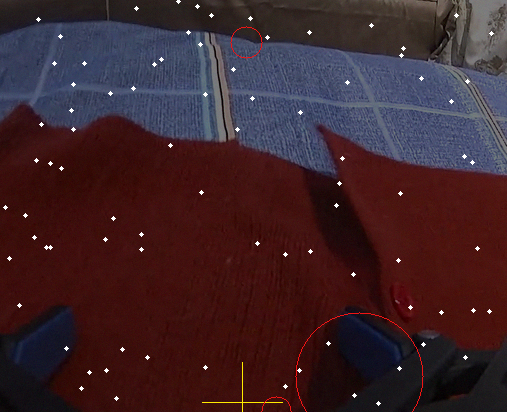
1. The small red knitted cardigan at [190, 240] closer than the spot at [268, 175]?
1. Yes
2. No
1
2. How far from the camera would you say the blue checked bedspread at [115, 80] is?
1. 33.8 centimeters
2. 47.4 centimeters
1
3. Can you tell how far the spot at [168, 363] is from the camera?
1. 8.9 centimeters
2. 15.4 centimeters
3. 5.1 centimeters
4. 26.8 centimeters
2
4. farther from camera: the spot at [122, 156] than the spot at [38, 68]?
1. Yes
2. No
2
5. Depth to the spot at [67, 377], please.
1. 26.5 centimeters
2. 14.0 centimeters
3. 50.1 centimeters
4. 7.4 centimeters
2
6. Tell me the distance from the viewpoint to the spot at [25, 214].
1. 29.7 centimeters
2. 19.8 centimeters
2
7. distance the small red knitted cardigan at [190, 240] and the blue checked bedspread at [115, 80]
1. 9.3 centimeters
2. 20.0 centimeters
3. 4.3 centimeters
2
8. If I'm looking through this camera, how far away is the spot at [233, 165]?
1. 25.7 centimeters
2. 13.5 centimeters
1
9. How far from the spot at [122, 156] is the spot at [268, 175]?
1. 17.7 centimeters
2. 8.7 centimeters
2
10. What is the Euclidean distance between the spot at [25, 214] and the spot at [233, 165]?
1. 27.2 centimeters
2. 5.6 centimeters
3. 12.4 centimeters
3
